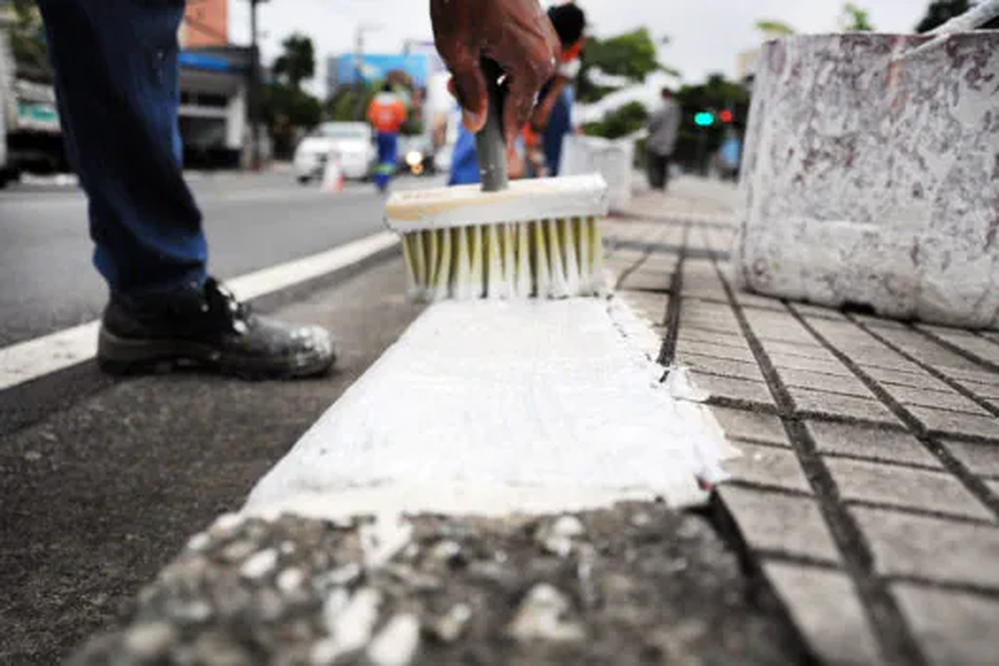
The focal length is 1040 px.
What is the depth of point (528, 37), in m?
1.04
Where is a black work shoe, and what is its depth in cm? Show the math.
Location: (208, 337)
Edge pixels: (101, 328), (333, 351)
Size in the image = √((333 - 101)² + (351 - 328)²) = 233 px
Actual size ≈ 27.0 cm
Depth = focal length × actual size / size in the image = 1040 × 27.0 / 233 = 120.5 cm
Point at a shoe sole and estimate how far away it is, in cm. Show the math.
Location: (200, 358)
Edge pixels: (97, 352), (330, 368)
Size in the image = √((330 - 97)² + (368 - 352)²) = 234 px
Actual size ≈ 27.0 cm
Depth = focal length × actual size / size in the image = 1040 × 27.0 / 234 = 120.0 cm
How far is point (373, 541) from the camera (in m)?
0.64
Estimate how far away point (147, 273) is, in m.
1.17
